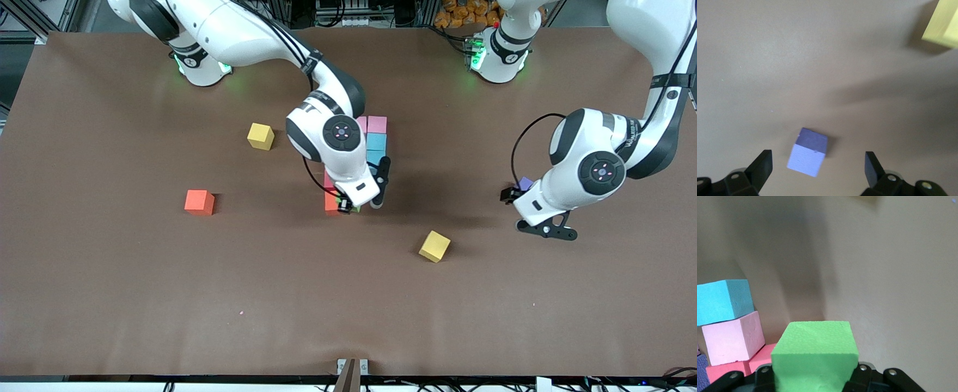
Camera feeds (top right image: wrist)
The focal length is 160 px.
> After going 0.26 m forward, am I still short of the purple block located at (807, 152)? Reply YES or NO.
NO
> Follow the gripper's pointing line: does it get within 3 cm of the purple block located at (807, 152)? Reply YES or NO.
NO
